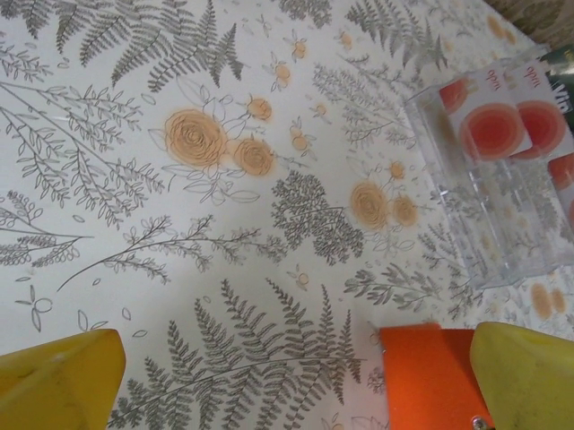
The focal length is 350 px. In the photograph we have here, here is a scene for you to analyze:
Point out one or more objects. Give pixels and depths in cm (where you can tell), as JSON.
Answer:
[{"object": "clear tray", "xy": [483, 233]}, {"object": "card holder", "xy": [426, 377], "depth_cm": 22.6}]

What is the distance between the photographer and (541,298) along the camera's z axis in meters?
0.391

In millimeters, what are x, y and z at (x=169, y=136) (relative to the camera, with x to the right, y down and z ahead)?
(-75, -49, 215)

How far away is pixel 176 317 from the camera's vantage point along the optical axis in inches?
7.50

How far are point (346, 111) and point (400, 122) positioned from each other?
0.225 ft

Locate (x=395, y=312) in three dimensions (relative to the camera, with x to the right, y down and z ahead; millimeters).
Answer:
(83, 76, 274)

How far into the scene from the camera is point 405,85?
1.186ft

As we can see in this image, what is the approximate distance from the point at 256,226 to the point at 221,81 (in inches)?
4.15

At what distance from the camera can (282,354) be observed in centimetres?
21.7

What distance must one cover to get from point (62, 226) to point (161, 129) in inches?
3.12

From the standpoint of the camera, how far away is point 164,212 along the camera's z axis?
20.2cm

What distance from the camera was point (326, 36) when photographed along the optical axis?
1.035 ft

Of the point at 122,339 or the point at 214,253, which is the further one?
the point at 214,253

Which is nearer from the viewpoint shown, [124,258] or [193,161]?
[124,258]

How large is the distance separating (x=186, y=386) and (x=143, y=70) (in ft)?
0.619

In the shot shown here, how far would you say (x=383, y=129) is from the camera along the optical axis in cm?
32.3

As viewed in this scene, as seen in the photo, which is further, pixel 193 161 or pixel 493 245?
pixel 493 245

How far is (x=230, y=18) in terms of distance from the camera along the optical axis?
264mm
